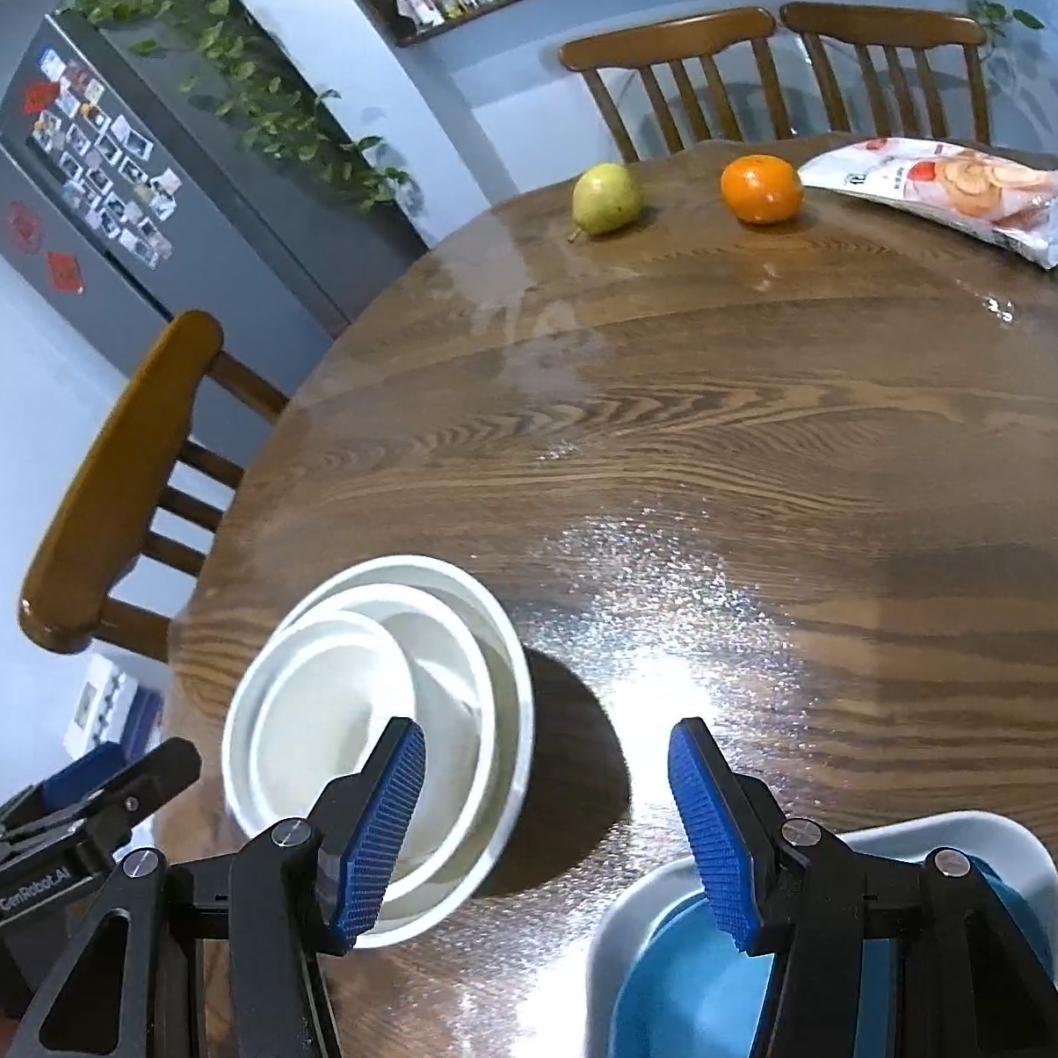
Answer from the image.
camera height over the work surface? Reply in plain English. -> It's 18.8 centimeters up.
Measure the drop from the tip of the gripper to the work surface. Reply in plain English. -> The tips are 6.9 centimeters up.
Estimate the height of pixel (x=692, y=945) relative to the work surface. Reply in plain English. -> Its height is 2.5 centimeters.
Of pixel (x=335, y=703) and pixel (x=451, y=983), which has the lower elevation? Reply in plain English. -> It's pixel (x=451, y=983).
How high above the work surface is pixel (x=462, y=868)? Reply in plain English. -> Its height is 5.6 centimeters.
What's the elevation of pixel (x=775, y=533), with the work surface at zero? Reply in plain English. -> Its height is 0.0 centimeters.
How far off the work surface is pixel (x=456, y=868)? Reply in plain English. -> It's 5.7 centimeters up.
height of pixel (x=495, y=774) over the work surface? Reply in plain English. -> Its height is 5.8 centimeters.
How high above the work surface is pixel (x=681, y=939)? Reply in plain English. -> Its height is 2.9 centimeters.
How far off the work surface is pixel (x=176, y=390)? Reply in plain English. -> Its height is 8.0 centimeters.
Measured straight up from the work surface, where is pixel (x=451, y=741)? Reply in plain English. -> It's 5.7 centimeters up.
